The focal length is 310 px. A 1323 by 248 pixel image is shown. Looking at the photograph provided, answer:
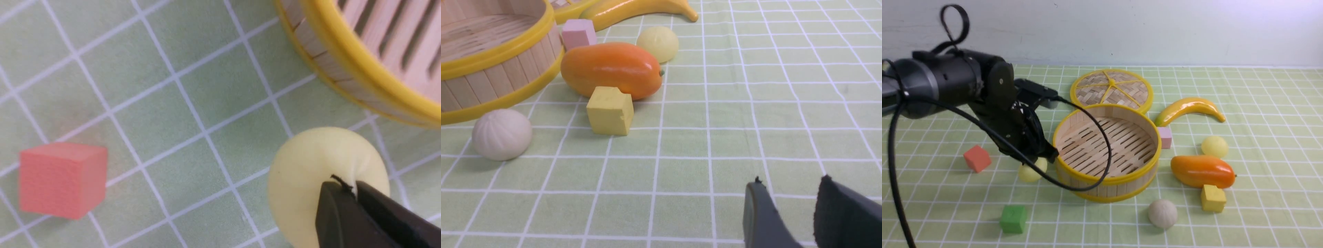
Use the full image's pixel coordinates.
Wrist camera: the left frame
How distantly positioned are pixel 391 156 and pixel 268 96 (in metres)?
0.088

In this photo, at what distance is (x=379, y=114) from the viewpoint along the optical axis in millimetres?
190

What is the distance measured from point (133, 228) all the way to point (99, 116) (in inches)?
3.13

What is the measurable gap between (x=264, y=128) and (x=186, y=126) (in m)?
0.050

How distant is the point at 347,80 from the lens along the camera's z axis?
16.6 cm

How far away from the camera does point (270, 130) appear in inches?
7.78

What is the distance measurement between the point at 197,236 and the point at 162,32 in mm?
136

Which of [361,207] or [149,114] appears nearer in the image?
[361,207]

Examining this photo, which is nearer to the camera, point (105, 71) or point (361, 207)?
point (361, 207)

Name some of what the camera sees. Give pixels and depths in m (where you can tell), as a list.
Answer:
- pale yellow bun (318, 172)
- steamer basket (361, 69): 0.125 m

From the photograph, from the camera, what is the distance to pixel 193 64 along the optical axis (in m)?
0.191

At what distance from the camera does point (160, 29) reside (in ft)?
0.612

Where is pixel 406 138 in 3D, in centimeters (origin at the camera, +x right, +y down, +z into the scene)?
(11.6, 0.7, 19.6)

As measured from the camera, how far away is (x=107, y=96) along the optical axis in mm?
196

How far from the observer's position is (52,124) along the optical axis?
200 millimetres

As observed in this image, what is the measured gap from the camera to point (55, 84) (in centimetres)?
19.5

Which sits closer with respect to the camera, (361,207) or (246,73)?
(361,207)

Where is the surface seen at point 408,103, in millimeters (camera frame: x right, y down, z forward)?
(76, -10, 128)
